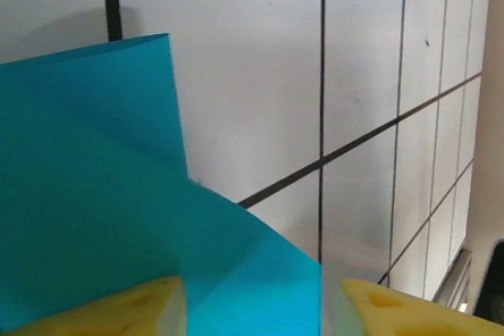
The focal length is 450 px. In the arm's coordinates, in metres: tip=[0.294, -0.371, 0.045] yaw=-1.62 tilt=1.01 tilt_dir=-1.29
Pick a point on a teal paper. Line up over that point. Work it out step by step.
Teal paper: at (34, 213)
Where the gripper would land: (222, 287)
Offset right in the picture ≈ -0.029 m
Offset up in the picture ≈ 0.022 m
Picture right, in the arm's axes = (cos(yaw), sin(yaw)) = (cos(-1.62), sin(-1.62)) = (-0.049, -0.999)
Picture up, in the arm's axes = (-sin(yaw), cos(yaw)) = (0.999, -0.049)
Move = offset right × picture right + offset up × picture up = -0.029 × (-0.049, -0.999) + 0.022 × (0.999, -0.049) = (0.023, 0.028) m
Target = tip + move = (0.294, -0.371) + (0.023, 0.028) = (0.317, -0.343) m
Distance to move = √(0.023² + 0.028²) = 0.036 m
Already lined up (within 0.02 m)? 0.036 ≥ 0.02, so no
